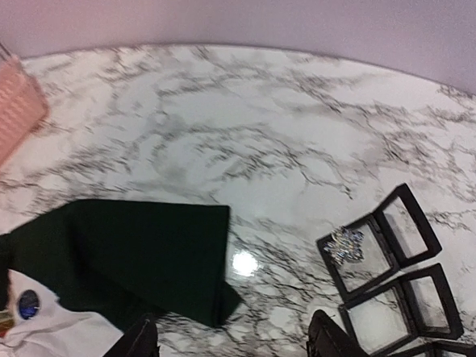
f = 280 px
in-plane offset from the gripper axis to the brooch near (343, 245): right by 4.5 in; down by 3.0 in
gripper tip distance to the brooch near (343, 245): 7.9 in
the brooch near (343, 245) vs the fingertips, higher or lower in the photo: higher
